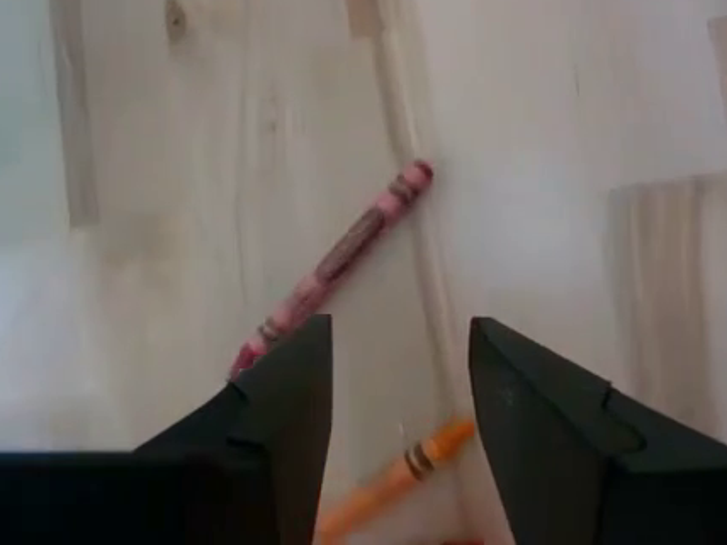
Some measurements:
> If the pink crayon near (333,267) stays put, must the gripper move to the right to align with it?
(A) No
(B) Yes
A
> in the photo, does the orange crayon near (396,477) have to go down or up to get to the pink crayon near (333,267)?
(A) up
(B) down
A
